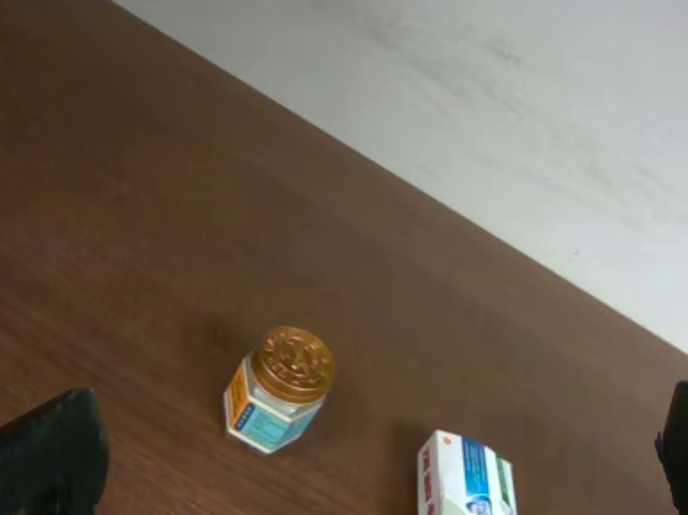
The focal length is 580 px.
How wide does the hand have to open to take the small gold-lidded jar?
43 mm
Measure how far the box located at (466,494) and the small gold-lidded jar located at (284,378) are from each other.
111 mm
Estimate the physical length of the small gold-lidded jar from the picture.
61 mm
